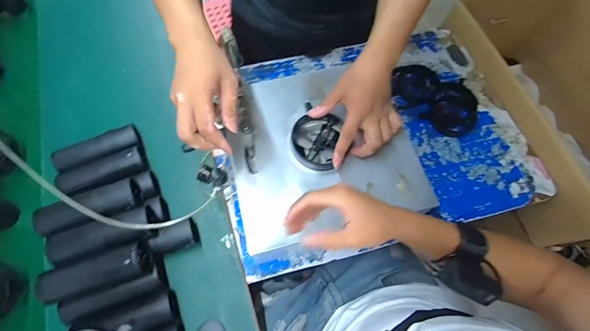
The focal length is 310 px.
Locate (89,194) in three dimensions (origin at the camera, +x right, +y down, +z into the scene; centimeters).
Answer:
(-34.8, 4.9, 51.0)

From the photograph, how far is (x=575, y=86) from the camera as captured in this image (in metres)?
1.083

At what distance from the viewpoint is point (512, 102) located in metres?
0.737

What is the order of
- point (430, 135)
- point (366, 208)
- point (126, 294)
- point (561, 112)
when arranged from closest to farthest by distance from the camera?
point (366, 208), point (126, 294), point (430, 135), point (561, 112)

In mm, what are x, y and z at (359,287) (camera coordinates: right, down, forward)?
(117, 225, 584)

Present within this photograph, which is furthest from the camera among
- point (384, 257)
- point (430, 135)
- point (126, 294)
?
point (430, 135)

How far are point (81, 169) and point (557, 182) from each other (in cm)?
98.8

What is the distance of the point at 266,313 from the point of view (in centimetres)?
64.1

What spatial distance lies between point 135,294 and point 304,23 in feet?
2.034

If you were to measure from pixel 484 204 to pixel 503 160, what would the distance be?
0.408 feet

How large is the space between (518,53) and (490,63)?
0.408m

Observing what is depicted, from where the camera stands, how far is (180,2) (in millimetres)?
409

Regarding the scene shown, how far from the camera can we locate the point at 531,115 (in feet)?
2.342

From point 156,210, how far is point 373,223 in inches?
15.79

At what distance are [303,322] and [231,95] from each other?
16.64 inches

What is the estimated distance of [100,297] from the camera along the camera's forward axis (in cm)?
50.6

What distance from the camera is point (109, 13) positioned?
33.48 inches

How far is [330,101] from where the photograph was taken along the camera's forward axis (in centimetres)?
50.0

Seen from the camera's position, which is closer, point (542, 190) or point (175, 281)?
point (175, 281)

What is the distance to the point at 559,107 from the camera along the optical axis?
3.942 ft

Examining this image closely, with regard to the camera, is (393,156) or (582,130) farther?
(582,130)

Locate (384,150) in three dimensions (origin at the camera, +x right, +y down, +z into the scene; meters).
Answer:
(0.149, -0.025, 0.524)
